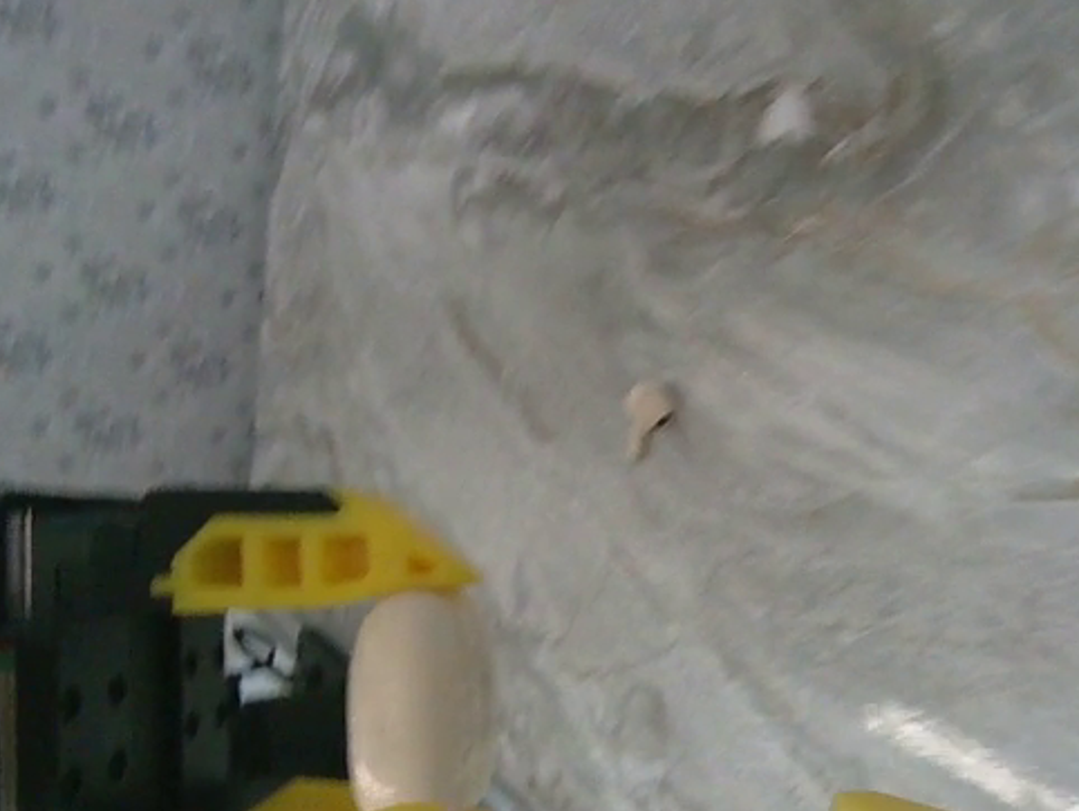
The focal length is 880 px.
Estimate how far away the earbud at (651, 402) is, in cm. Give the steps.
Physical size ~ 2.6 cm
Opposite edges: (628, 436), (666, 383)
Apparent size = sqrt((666 - 628)**2 + (436 - 383)**2) = 65 px
Depth = focal length * physical size / apparent size = 880 * 2.6 / 65 = 35.2 cm
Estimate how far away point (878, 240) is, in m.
0.252
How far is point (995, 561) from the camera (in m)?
0.227
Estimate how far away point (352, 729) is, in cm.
18.7
